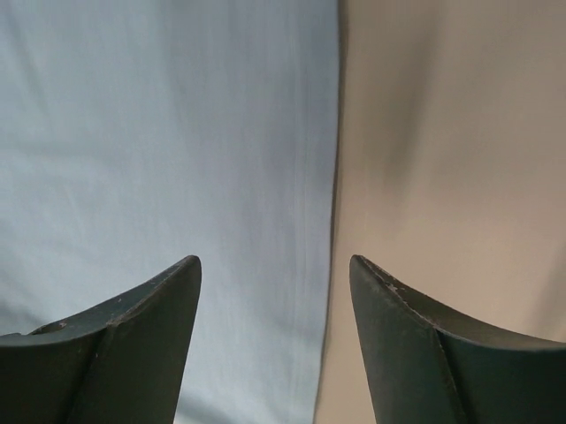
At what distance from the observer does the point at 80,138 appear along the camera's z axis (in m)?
0.227

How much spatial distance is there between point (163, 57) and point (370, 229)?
0.475 feet

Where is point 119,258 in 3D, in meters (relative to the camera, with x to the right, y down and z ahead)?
(-0.132, 0.035, 0.279)

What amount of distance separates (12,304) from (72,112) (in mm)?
288

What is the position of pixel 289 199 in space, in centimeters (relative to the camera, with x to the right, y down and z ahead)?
(0.4, -0.9, 20.1)

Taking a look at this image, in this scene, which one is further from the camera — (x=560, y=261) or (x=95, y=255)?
(x=95, y=255)

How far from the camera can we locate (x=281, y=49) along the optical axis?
161 mm

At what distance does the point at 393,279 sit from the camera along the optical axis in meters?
0.113

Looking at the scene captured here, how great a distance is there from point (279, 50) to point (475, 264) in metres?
0.150

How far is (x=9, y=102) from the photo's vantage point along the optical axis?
230 millimetres

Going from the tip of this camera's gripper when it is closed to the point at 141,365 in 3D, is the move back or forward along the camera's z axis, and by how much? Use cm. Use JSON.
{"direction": "back", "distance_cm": 6.5}

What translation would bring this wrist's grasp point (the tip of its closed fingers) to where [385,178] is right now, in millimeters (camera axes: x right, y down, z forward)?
(56, -39, 28)

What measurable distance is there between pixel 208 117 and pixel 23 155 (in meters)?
0.163

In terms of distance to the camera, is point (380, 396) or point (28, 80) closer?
point (380, 396)

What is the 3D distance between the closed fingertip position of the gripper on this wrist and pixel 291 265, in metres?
0.078

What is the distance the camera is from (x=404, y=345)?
0.279ft

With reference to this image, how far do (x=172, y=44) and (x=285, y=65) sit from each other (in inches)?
2.38

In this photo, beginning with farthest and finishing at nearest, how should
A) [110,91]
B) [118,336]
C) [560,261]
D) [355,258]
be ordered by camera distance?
[110,91] > [560,261] > [355,258] > [118,336]

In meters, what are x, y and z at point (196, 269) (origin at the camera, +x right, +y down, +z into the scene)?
(-0.035, 0.022, 0.139)

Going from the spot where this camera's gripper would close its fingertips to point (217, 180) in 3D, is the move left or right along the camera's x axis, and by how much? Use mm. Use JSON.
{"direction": "left", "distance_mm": 36}

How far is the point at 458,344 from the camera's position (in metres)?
0.061

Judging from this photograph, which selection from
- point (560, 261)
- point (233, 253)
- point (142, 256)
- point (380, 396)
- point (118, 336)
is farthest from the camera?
point (142, 256)

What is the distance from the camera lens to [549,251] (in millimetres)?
170

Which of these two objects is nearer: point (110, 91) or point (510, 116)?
point (510, 116)

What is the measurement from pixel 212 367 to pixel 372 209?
223 millimetres

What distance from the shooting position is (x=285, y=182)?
19.6 centimetres

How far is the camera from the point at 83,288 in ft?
1.049
